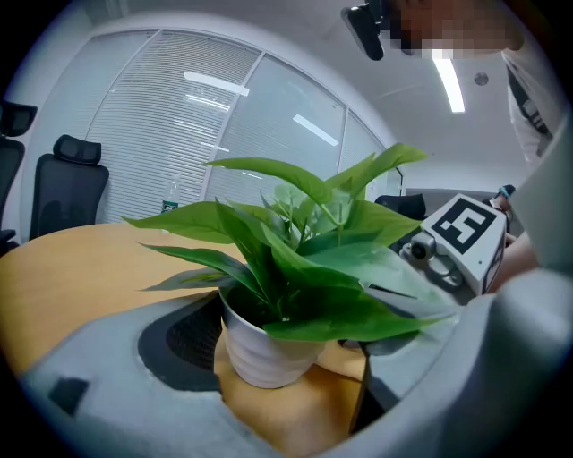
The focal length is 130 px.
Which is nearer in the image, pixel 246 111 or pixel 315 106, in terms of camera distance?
pixel 246 111

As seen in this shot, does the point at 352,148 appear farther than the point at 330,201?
Yes

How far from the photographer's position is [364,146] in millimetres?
1528

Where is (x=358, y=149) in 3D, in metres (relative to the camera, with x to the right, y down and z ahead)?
(0.887, -0.966, 1.463)

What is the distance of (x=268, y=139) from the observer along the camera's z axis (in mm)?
924

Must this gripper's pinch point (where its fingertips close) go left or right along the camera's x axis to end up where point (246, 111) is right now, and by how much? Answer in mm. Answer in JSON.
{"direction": "left", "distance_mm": 319}

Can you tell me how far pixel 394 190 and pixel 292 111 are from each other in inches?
96.91

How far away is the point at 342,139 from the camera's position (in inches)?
51.32

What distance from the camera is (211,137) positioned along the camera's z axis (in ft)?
2.43

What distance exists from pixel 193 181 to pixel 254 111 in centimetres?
69.3

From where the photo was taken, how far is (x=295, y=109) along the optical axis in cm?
99.1

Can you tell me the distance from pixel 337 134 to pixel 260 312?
1.68 meters

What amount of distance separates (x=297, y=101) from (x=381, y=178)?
1.67 meters

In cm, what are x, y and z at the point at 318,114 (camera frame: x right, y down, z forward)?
(30.1, -112.4, 110.9)

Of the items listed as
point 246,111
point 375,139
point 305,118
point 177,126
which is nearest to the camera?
point 177,126

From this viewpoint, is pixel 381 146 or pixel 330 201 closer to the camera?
pixel 330 201

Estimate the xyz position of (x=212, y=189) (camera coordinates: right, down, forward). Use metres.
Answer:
(-0.494, -0.243, 0.803)

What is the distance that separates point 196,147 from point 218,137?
0.536 feet

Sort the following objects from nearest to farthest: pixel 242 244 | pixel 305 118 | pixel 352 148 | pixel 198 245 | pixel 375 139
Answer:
pixel 242 244, pixel 198 245, pixel 305 118, pixel 352 148, pixel 375 139

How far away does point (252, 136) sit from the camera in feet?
2.85

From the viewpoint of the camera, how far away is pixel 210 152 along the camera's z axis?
0.76 m

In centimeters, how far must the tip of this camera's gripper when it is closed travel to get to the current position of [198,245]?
42.9

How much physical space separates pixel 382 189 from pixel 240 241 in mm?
2409

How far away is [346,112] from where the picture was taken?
50.79 inches

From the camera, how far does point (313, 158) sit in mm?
1146

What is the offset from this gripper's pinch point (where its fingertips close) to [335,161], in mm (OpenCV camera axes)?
(479, -725, 1171)
